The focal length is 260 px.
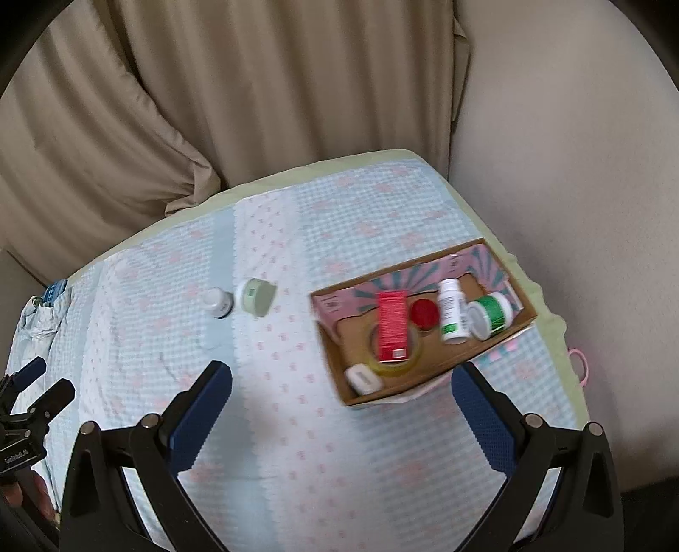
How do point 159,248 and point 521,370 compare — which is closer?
point 521,370

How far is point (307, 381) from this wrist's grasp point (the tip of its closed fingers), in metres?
0.319

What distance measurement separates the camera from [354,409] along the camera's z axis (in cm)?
38.2

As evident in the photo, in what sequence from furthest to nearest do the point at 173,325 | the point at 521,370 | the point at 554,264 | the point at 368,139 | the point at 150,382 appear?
the point at 368,139, the point at 554,264, the point at 173,325, the point at 150,382, the point at 521,370

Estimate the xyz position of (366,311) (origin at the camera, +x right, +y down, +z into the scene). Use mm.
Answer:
(47, 39, 458)

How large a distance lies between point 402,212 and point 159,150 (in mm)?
754

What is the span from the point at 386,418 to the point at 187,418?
0.360 meters

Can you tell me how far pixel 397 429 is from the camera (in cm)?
35.2

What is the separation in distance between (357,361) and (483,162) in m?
0.839

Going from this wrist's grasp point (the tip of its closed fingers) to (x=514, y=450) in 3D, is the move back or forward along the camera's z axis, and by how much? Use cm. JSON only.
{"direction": "back", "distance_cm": 7.7}

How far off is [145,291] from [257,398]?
1.519 feet

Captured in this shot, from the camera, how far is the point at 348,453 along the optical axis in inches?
13.47

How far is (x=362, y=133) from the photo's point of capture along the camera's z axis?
829 millimetres

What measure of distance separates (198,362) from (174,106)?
0.718 metres

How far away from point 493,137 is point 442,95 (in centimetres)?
24.4

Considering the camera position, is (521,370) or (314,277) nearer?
(521,370)

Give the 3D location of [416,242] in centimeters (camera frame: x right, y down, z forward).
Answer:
(16.6, -10.2, 53.7)

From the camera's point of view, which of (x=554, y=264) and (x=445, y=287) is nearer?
(x=445, y=287)

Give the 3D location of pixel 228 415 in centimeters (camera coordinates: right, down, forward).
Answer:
(-19.8, 22.3, 39.3)

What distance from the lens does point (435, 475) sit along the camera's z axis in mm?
296

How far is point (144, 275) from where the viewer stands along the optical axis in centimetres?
60.3

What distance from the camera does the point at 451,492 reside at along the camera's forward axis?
0.896 ft

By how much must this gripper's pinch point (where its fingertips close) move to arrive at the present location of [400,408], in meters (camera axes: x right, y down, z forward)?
(0.095, 0.150, 0.241)

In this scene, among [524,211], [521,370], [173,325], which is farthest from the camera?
[524,211]

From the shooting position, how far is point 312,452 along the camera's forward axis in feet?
1.147

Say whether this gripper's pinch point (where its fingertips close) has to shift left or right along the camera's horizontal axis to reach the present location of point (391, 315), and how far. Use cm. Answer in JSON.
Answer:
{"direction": "right", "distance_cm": 7.3}

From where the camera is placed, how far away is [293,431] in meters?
0.372
